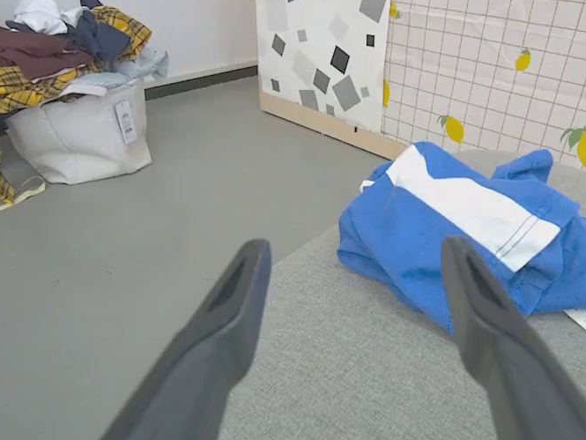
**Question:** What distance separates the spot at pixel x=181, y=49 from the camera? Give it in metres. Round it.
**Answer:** 1.8 meters

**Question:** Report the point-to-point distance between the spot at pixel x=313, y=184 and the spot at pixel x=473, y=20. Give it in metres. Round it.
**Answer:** 0.6 meters

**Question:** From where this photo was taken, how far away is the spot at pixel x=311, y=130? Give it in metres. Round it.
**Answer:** 1.5 meters

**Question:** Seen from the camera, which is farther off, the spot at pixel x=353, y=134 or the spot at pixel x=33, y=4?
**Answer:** The spot at pixel x=353, y=134

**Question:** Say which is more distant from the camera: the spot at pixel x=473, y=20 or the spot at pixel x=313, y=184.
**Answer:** The spot at pixel x=313, y=184

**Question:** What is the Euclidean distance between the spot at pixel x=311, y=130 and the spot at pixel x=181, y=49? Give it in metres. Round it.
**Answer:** 0.7 meters

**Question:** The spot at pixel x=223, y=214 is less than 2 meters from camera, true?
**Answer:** Yep

